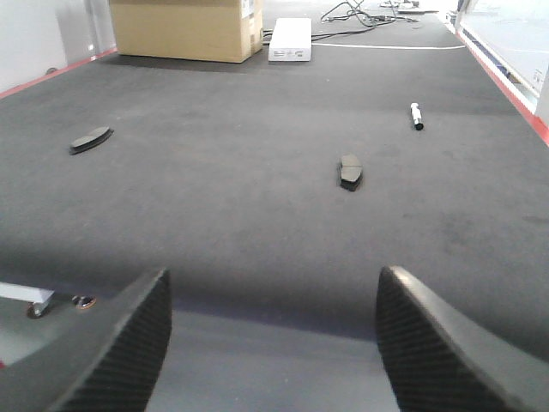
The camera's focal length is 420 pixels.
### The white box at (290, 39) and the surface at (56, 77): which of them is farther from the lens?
The white box at (290, 39)

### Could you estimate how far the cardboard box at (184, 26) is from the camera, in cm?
136.3 centimeters

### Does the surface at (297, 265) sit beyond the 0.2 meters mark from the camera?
Yes

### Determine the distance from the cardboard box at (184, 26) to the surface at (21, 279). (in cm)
103.8 centimeters

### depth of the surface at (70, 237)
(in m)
0.575 meters

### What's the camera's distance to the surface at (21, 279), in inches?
21.6 inches

